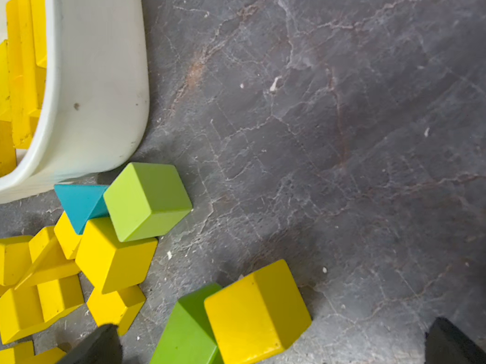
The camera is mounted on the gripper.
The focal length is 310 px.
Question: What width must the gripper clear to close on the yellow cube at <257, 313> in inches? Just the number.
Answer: 1.6

